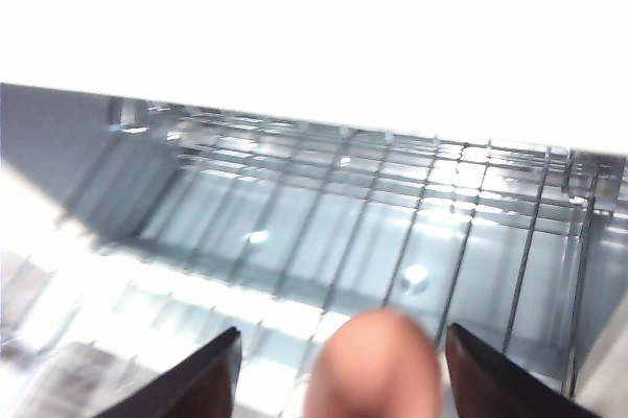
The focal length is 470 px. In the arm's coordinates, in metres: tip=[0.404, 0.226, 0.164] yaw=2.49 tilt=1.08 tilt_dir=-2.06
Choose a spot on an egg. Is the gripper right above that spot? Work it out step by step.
Egg: at (372, 402)
Where the gripper would land: (361, 364)
Gap right in the image ~ 0.003 m
Gap up in the image ~ -0.012 m
Image right, in the arm's axes = (cos(yaw), sin(yaw)) = (cos(2.49), sin(2.49)) = (-0.795, 0.606)
Image up, in the arm's axes = (-sin(yaw), cos(yaw)) = (-0.606, -0.795)
Move = gap right * image right + gap up * image up = 0.003 * (-0.795, 0.606) + (-0.012) * (-0.606, -0.795) = (0.005, 0.011) m
Target = tip + move = (0.404, 0.226) + (0.005, 0.011) = (0.409, 0.237) m
Length of the move = sqrt(0.005**2 + 0.011**2) = 0.012 m
Lined up (within 0.02 m)? 0.012 < 0.02, so yes
